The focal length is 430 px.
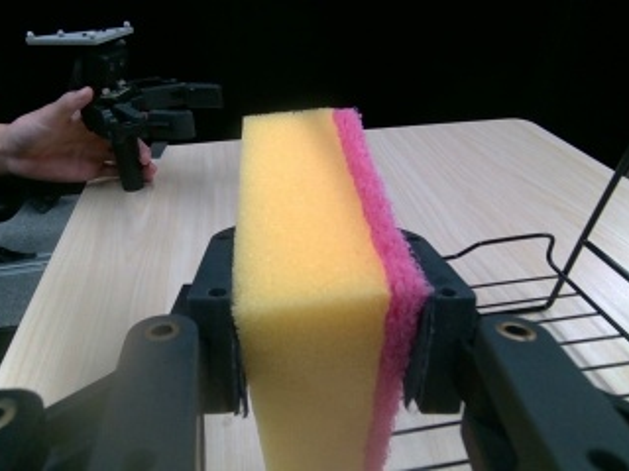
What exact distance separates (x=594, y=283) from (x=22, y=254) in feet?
5.186

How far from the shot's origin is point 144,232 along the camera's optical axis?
0.397m

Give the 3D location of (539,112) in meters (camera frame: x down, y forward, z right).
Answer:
(-0.279, 1.008, 0.507)

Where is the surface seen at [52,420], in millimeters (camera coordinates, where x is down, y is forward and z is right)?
(26, 56, -36)

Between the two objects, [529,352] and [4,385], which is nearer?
[529,352]

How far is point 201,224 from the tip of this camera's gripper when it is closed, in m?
0.315

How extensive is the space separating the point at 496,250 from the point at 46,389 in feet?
1.185

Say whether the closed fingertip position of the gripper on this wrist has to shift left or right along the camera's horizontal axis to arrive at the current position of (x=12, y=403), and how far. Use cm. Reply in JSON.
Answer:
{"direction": "left", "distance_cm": 3.8}

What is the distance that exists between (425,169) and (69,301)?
0.390m

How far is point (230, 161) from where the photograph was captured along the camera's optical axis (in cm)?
51.7

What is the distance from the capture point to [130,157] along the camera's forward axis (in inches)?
17.18

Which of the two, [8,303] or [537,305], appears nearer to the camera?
[537,305]

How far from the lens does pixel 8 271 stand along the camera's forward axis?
133.2 cm

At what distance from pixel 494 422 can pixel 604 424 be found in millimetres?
17

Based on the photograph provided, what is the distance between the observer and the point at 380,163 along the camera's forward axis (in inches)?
20.31

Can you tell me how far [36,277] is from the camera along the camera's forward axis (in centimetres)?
131.2

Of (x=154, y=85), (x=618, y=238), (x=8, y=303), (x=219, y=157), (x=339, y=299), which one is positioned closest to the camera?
(x=339, y=299)

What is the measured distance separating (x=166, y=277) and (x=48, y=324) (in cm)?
9.3

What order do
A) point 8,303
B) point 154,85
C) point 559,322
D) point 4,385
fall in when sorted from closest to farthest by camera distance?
point 4,385, point 559,322, point 154,85, point 8,303

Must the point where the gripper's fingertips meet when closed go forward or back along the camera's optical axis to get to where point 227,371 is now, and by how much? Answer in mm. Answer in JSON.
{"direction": "back", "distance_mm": 41}

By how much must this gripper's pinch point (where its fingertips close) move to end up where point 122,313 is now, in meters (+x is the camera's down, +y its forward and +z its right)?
(0.053, 0.200, -0.145)

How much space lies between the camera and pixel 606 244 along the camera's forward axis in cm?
39.3

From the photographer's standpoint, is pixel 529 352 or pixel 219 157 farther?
pixel 219 157

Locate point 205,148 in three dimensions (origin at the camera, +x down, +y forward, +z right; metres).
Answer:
(-0.115, 0.551, -0.144)

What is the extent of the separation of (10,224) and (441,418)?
70.55 inches

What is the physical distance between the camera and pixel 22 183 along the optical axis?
450 millimetres

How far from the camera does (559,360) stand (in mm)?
63
